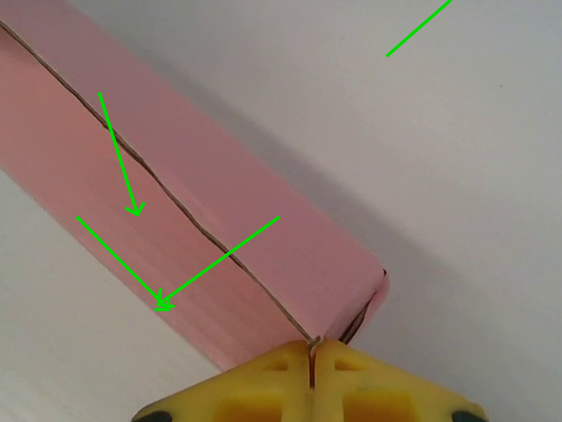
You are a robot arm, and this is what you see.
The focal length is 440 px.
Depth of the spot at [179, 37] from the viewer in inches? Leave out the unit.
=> 10.8
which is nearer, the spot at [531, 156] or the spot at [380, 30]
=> spot at [531, 156]
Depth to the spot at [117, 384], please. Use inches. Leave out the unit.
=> 7.5
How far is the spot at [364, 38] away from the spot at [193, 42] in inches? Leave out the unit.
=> 4.4
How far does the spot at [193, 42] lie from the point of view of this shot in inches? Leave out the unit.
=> 10.8
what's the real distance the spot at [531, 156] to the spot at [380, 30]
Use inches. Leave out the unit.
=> 5.0
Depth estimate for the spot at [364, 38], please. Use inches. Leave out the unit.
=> 11.0
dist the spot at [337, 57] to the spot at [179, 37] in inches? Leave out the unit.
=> 4.0
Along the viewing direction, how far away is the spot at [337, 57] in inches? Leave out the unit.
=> 10.7
